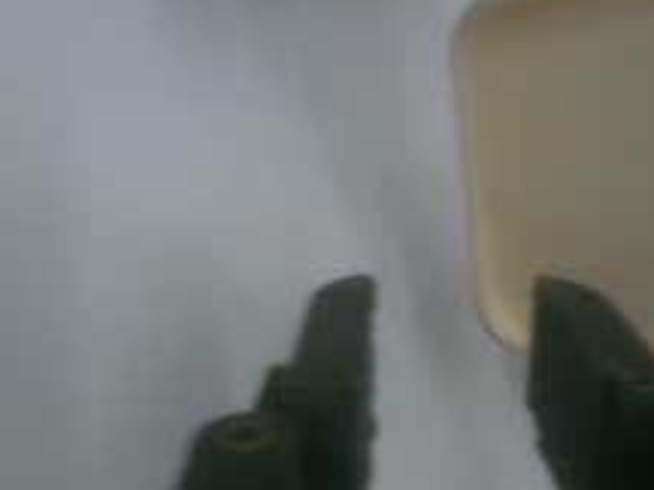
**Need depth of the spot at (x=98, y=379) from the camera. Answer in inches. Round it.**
about 6 in

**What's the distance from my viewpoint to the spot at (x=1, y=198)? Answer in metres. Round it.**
about 0.18 m

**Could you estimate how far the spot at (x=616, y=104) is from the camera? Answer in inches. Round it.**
about 5 in

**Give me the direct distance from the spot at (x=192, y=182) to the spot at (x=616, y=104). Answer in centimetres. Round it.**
about 11 cm

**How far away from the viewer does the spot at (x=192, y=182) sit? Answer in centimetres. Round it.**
about 19 cm

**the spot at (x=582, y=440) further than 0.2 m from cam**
nope

